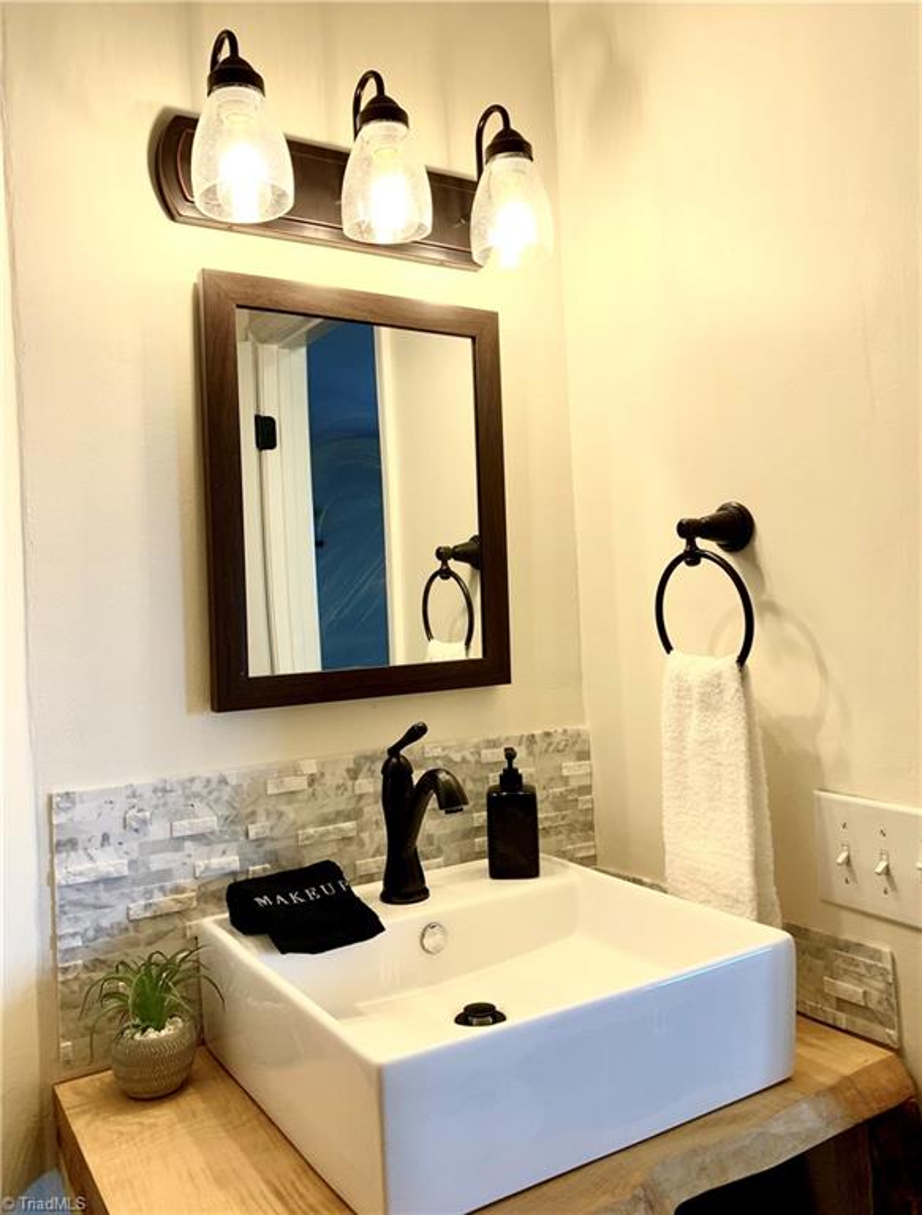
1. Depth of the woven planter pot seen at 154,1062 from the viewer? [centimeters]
Roughly 147.1 centimeters.
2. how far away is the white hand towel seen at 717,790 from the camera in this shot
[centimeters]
Roughly 160.6 centimeters.
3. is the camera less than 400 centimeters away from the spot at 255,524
yes
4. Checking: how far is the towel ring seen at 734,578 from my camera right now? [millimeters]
Looks like 1630 millimeters.
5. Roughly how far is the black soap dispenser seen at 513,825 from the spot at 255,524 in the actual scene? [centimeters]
Just about 51.9 centimeters.
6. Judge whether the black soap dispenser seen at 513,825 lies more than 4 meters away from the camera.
no
